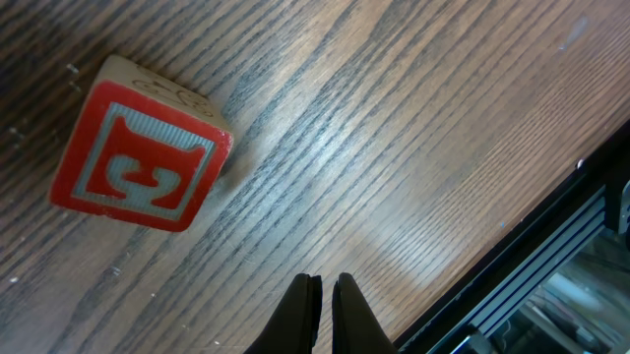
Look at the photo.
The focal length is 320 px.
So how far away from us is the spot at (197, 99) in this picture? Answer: Maybe 0.088 m.
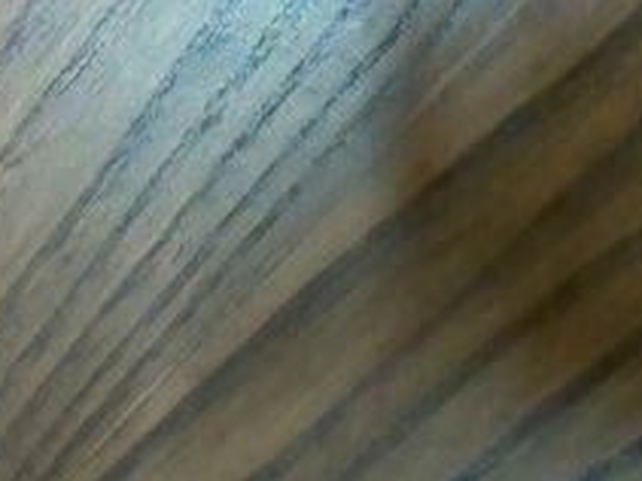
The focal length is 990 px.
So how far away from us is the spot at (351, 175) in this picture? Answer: Maybe 0.107 m.
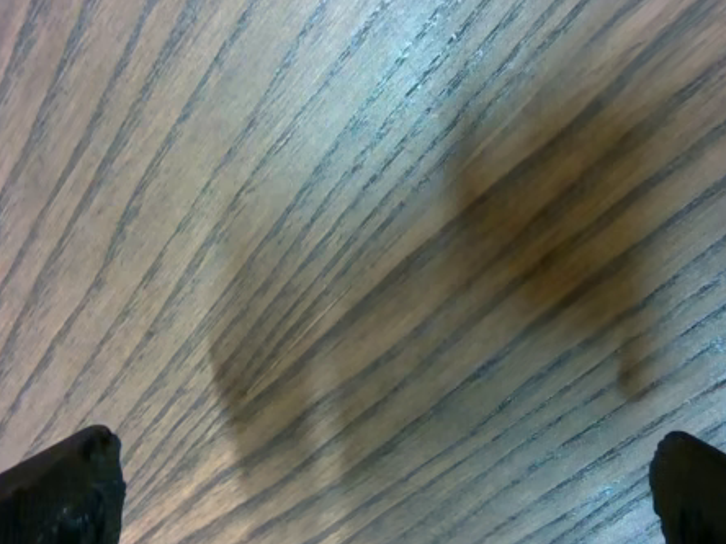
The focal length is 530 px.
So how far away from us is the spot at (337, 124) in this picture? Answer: Maybe 0.107 m.
